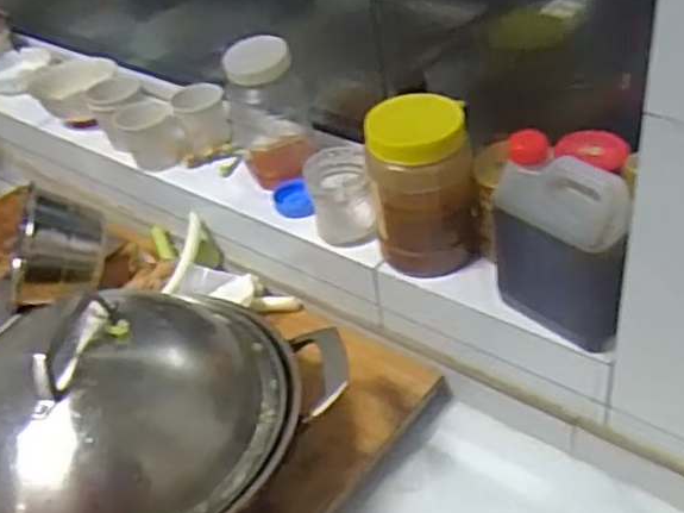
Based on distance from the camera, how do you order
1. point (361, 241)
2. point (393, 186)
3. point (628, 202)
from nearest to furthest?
1. point (628, 202)
2. point (393, 186)
3. point (361, 241)

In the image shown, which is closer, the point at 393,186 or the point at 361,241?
the point at 393,186

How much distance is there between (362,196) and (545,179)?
0.23 metres

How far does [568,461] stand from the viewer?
0.74 metres

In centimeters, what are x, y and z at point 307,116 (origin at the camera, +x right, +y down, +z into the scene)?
(-4.2, -18.1, 103.1)

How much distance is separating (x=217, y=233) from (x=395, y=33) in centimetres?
34.8

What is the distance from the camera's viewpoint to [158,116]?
103.9 cm

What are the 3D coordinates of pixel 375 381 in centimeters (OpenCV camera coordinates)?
(3.6, 13.1, 82.0)

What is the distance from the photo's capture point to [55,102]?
1.12 meters

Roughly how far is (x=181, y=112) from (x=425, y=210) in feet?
1.50

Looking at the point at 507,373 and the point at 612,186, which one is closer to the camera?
the point at 612,186

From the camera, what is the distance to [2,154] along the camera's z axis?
1.33 m

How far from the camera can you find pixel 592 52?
2.665ft

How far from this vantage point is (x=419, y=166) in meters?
0.70

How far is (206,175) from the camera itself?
1.01m

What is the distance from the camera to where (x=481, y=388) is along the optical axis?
791 millimetres

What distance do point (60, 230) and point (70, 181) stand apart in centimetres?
29.4

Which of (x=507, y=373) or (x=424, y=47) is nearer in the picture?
(x=507, y=373)

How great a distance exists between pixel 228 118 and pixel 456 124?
470 millimetres

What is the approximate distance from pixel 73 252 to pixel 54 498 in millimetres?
376

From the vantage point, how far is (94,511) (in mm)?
626

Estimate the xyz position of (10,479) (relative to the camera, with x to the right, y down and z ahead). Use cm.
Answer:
(-25.0, 16.9, 62.4)

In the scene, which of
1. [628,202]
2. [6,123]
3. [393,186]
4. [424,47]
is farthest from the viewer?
[6,123]
